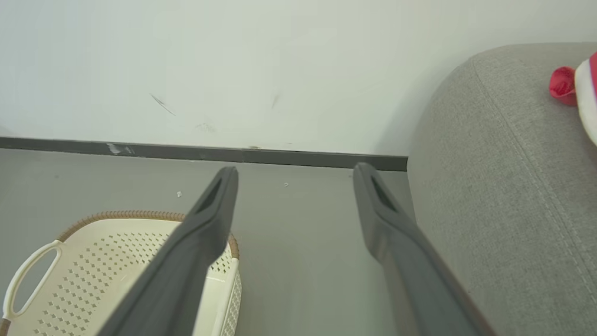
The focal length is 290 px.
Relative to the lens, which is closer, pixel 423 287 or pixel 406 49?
pixel 423 287

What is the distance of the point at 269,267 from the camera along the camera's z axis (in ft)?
1.741

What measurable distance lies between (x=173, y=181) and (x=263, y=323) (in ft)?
1.260

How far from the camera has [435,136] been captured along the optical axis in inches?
15.38

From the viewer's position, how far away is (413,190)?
0.480 meters

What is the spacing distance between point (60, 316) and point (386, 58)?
0.626m

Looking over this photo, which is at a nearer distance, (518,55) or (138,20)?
(518,55)

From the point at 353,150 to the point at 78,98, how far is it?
0.624 m

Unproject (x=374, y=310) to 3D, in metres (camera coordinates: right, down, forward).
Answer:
(0.121, 0.228, 0.479)

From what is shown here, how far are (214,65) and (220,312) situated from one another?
40.1 cm

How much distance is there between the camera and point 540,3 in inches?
14.93

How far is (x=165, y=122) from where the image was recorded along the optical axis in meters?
0.639

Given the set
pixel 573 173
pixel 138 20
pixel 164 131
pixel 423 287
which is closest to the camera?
pixel 423 287

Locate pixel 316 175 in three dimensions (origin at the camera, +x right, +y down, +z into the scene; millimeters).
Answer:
(41, 15, 673)

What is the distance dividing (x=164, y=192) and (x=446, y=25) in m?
0.623

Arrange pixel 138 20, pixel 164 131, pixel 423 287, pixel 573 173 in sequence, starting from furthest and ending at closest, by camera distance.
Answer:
pixel 164 131, pixel 138 20, pixel 573 173, pixel 423 287

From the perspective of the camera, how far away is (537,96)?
275 mm

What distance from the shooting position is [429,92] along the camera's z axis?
19.82 inches

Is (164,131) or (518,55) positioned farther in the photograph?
(164,131)

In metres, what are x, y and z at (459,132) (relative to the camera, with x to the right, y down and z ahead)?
(0.178, -0.039, 0.332)

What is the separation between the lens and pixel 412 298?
0.068 m

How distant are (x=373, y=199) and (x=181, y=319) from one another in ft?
0.206

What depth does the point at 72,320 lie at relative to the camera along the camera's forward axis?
413 mm
